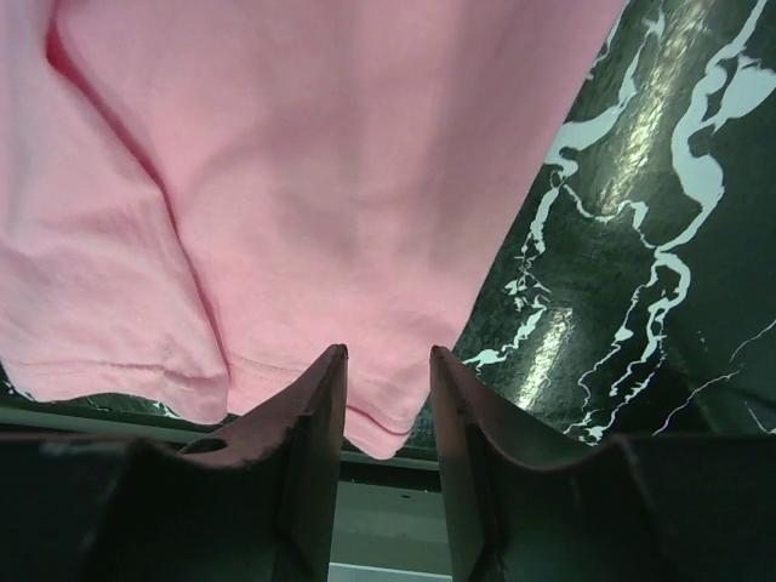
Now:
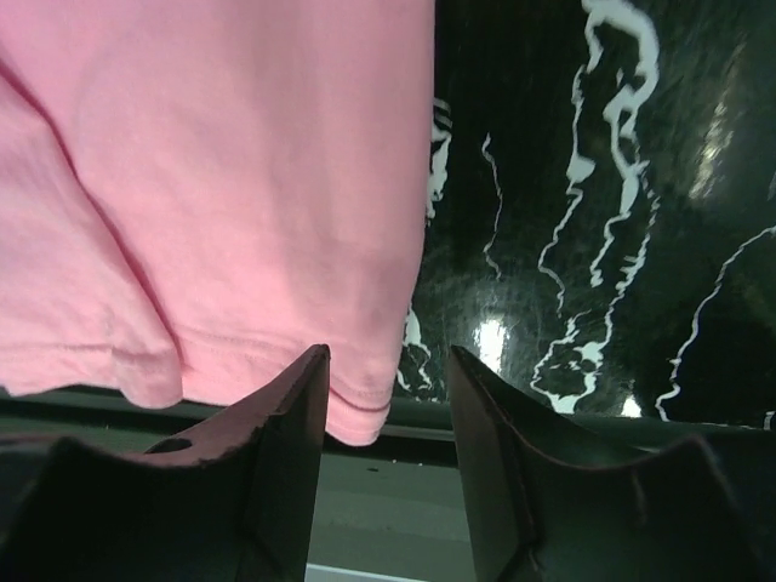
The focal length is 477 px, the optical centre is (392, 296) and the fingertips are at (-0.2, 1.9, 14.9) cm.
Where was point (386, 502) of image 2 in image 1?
[408, 518]
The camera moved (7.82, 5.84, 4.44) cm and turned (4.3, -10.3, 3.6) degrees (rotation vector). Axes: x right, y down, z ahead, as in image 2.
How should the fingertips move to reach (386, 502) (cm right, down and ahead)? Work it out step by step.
Match in image 1: (408, 518)
Lens distortion: small
With the camera's turn undone = (408, 518) rotated by (-4.3, 10.3, -3.6) degrees = (514, 565)
Shift in x = 514 - 386 = 128 px
Pixels from centre = 514 - 392 = 122 px
Depth = (focal length * move right - pixels from centre * move ahead) / shift = (477 * 7.82 - 122 * 4.44) / 128 = (3730.14 - 541.68) / 128 = 3188.46 / 128 = 24.9 cm
Right of the camera ~ -0.4 cm
Down from the camera ~ 10.9 cm
Offset = (right, down, depth) - fingertips = (-0.4, 10.9, 24.9) - (-0.2, 1.9, 14.9) = (-0.2, 9.0, 10.0) cm
Would the fingertips close on that exact spot? no
